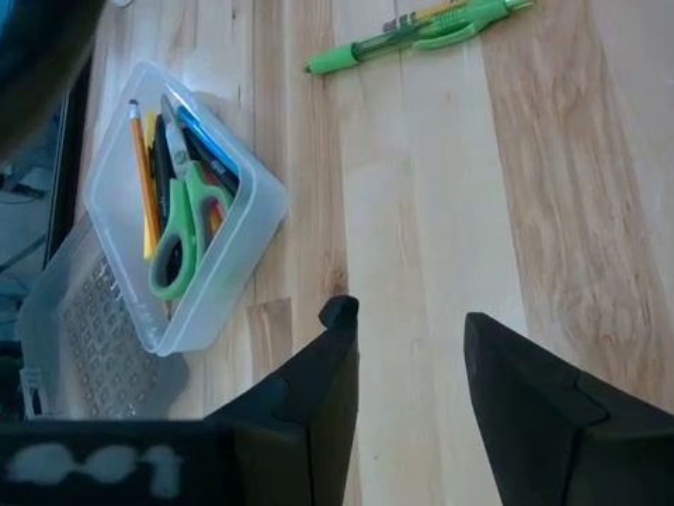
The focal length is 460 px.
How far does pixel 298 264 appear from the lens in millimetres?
262

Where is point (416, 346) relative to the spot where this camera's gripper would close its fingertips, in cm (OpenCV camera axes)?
(1.6, 2.1, 9.0)

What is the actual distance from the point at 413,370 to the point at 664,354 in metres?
0.096

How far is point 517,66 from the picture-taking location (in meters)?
0.187

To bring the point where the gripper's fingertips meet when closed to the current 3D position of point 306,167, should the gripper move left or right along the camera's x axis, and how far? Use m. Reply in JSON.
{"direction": "left", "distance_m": 0.037}

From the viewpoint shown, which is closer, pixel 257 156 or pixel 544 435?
pixel 544 435

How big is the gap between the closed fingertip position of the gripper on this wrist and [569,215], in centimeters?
9.3

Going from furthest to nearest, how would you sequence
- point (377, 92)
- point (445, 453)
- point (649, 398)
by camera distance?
point (377, 92) > point (445, 453) > point (649, 398)

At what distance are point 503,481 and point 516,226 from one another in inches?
4.54

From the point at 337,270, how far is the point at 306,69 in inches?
4.96

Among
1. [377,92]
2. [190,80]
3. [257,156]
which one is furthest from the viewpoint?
[190,80]

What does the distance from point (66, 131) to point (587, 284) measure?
599mm

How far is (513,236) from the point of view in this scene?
0.176 m

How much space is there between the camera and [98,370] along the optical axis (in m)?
0.405

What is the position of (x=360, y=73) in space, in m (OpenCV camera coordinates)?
(0.013, -0.099, 0.253)

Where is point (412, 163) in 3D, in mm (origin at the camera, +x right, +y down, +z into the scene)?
(36, -43, 217)

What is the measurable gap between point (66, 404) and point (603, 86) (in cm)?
45.2

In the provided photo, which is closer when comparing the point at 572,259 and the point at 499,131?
the point at 572,259

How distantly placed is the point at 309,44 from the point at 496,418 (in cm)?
26.7

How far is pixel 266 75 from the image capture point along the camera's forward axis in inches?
12.50

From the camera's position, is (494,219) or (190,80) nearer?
(494,219)

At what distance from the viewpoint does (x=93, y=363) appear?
41.1 cm

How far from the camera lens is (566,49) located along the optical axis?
17.3 centimetres

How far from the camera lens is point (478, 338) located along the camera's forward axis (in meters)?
0.091

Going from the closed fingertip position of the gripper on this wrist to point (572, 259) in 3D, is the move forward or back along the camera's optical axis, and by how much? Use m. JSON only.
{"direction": "forward", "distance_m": 0.051}

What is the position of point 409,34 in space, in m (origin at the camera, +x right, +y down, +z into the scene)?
(0.036, -0.109, 0.225)

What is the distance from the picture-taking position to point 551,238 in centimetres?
16.6
